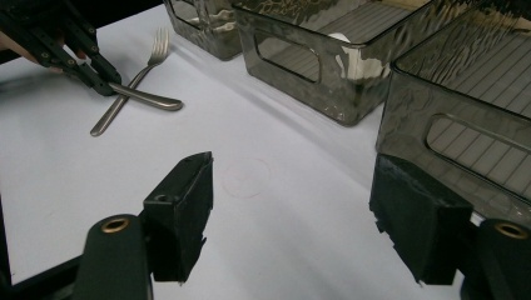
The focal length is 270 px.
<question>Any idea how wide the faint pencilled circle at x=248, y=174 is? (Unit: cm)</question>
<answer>It measures about 3.8 cm.</answer>
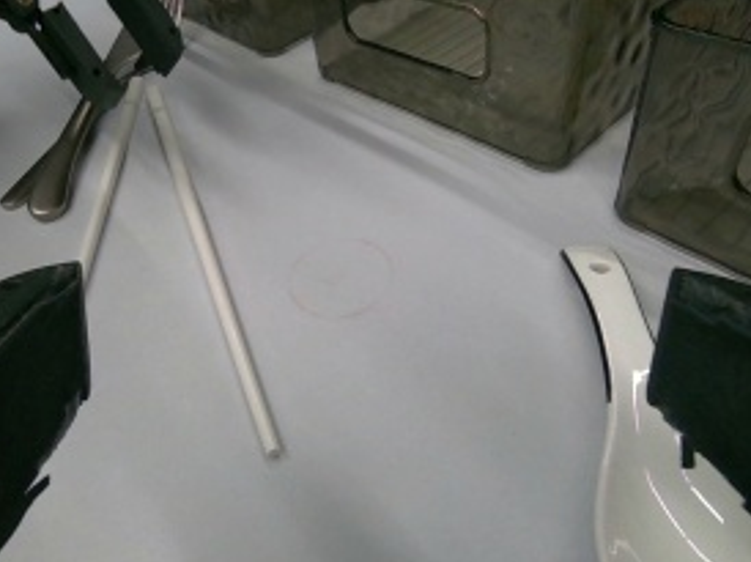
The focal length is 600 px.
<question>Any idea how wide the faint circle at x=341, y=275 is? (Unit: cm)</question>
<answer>It measures about 3.7 cm.</answer>
